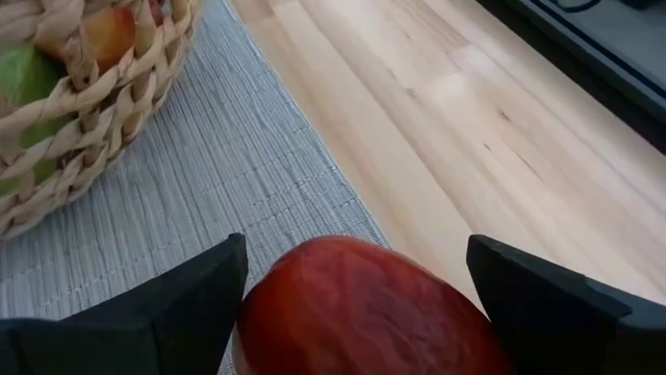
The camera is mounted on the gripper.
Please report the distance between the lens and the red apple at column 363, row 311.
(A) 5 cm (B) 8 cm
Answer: B
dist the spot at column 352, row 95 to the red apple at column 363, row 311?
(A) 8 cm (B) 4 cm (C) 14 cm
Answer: C
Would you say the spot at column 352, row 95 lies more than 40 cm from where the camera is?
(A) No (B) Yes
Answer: A
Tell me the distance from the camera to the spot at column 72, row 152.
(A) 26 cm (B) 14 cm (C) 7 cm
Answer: B
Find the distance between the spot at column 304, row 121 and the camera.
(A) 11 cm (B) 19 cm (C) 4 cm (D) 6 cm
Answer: B
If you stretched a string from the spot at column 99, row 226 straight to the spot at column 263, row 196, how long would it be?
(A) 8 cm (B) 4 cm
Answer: A
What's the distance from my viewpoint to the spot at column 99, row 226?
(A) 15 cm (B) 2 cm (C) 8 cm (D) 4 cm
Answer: A
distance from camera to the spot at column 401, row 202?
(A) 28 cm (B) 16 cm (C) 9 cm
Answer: B
